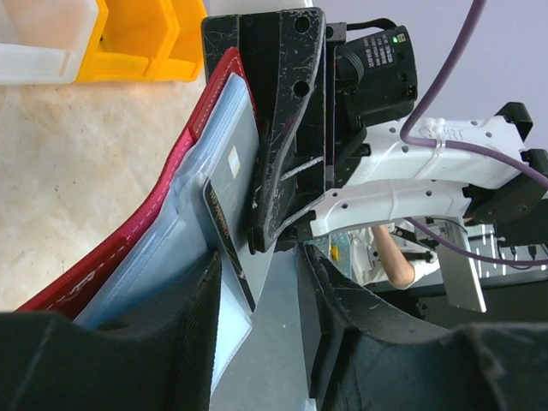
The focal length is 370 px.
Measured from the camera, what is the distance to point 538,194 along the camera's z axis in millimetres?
397

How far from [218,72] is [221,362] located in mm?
115

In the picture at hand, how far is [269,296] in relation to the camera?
696 millimetres

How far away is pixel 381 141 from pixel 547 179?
168 millimetres

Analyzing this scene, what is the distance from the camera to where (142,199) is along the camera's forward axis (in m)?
0.412

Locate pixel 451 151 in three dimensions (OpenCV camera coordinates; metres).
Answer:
(0.174, -0.053, 0.365)

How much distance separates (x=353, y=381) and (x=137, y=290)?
0.057 metres

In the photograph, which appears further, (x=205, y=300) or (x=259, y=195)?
(x=259, y=195)

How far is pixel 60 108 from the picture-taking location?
1.078 ft

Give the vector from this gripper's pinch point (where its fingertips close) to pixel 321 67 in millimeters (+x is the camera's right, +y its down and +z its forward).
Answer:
(29, -92, 46)

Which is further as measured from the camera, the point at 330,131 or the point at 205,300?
the point at 330,131

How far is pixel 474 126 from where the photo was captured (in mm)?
377

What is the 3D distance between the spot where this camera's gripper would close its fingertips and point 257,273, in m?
0.024

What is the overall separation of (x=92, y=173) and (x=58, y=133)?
47mm

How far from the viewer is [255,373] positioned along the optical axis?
1.876 feet

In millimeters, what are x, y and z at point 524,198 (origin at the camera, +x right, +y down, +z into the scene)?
(271, -8, 404)

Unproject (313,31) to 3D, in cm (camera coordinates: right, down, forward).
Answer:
(2.0, -8.6, 18.3)

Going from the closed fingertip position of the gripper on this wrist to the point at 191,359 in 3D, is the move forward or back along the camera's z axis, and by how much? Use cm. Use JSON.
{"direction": "back", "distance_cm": 6.4}

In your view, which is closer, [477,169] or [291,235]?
[477,169]

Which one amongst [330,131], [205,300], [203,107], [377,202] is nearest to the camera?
[205,300]

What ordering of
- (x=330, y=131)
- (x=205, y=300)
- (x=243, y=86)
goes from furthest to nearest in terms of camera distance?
(x=330, y=131), (x=243, y=86), (x=205, y=300)

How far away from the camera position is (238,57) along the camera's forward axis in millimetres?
168

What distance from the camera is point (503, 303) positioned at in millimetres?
4130

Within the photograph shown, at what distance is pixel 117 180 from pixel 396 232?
1211mm

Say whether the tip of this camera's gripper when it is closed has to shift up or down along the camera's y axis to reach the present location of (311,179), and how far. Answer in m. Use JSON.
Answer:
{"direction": "up", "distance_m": 0.034}

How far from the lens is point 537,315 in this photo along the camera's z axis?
4005mm

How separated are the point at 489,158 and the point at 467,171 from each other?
23 millimetres
